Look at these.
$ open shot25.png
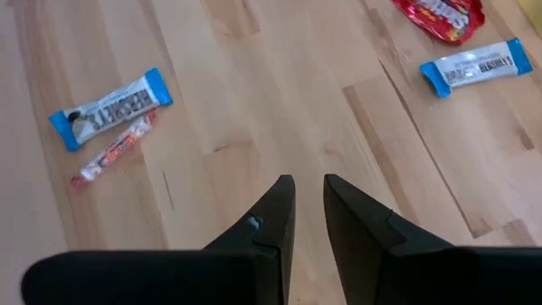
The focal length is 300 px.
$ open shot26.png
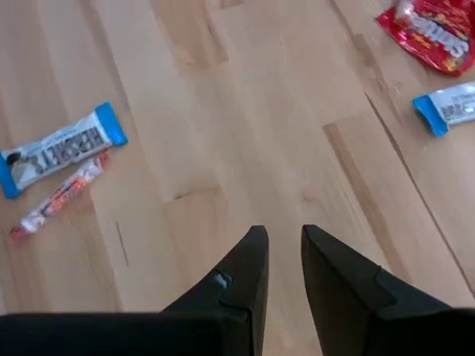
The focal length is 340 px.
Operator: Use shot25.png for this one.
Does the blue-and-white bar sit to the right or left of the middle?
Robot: Left.
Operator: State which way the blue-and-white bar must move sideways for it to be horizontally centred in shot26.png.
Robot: Right.
